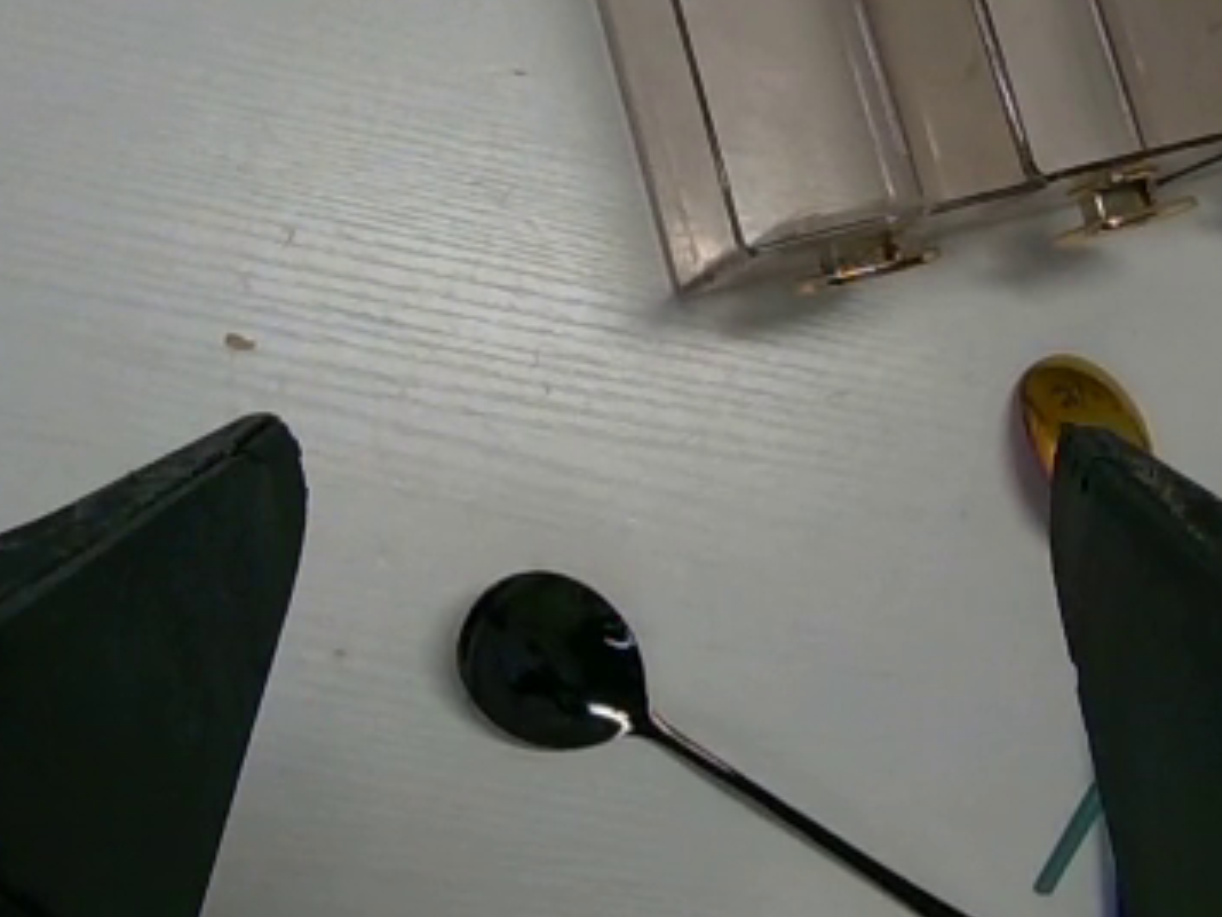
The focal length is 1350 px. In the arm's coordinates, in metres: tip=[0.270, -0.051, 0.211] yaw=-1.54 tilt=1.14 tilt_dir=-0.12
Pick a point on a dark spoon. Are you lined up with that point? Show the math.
Dark spoon: at (550, 664)
Going straight down, the gripper lands at: (446, 539)
Error right in the picture ≈ 0.025 m
Error up in the picture ≈ -0.030 m
Picture right, in the arm's axes = (cos(yaw), sin(yaw)) = (cos(-1.54), sin(-1.54)) = (0.031, -1.000)
Picture up, in the arm's axes = (-sin(yaw), cos(yaw)) = (1.000, 0.031)
Move = error right × picture right + error up × picture up = 0.025 × (0.031, -1.000) + (-0.030) × (1.000, 0.031) = (-0.029, -0.026) m
New position = tip + move = (0.270, -0.051) + (-0.029, -0.026) = (0.241, -0.077) m
Length of the move = √((-0.029)² + (-0.026)²) = 0.039 m
Lined up (within 0.02 m)? 0.039 ≥ 0.02, so no
